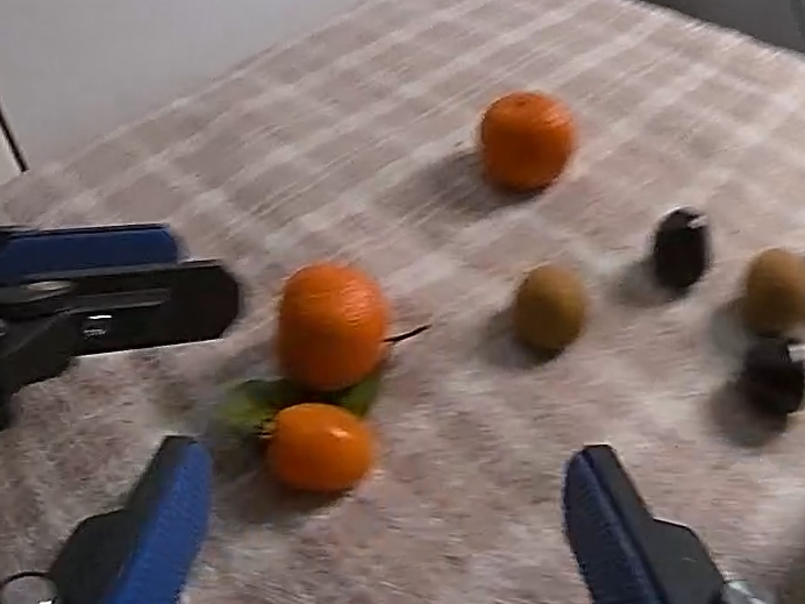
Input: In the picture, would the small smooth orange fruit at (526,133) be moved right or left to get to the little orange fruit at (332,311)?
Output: left
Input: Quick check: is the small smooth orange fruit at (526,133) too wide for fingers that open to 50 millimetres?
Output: No
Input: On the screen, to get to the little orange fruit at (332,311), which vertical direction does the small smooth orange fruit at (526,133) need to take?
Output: down
